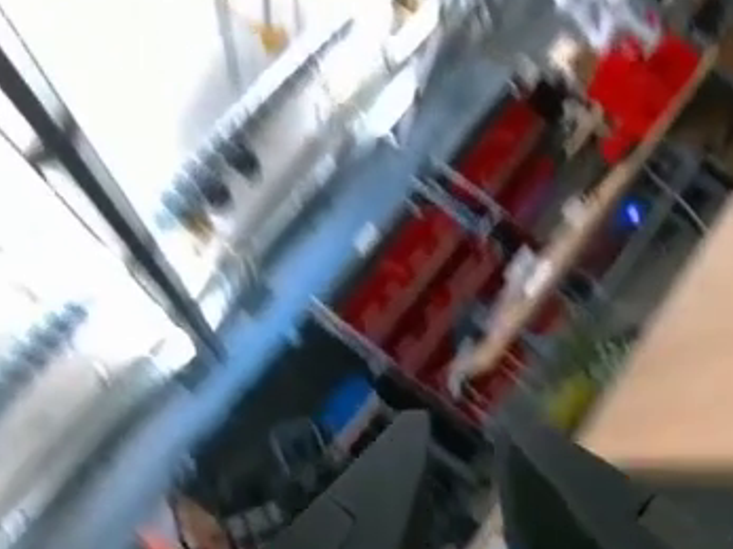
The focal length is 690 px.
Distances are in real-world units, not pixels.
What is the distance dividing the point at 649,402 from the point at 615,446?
0.027 meters

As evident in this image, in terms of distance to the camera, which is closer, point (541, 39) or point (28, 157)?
point (28, 157)

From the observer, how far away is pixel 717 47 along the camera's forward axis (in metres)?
3.005

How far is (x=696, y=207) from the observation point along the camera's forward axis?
152.20 inches

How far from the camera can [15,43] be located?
1.748 meters

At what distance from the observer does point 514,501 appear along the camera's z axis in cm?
9.4

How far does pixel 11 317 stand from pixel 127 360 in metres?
1.043

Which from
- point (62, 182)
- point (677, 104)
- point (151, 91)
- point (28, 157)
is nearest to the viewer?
point (28, 157)

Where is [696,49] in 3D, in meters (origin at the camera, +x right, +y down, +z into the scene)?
(1.439, -0.978, 2.971)

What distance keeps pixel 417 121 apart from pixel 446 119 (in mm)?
218

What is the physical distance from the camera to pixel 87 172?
2.409 meters

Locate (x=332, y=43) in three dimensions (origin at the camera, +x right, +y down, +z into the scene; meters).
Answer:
(-0.206, -1.450, 4.420)

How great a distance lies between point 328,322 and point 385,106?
1.586 meters

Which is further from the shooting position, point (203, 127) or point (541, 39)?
point (541, 39)

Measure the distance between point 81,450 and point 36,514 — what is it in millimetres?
504

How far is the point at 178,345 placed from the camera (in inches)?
187.82

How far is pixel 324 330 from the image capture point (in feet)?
15.638

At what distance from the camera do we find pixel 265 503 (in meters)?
0.619

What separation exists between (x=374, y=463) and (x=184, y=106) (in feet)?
12.931

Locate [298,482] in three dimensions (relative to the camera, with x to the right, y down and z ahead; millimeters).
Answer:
(-61, 189, 613)

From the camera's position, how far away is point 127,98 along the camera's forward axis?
11.124 ft

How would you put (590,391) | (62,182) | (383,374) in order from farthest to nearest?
(383,374)
(62,182)
(590,391)
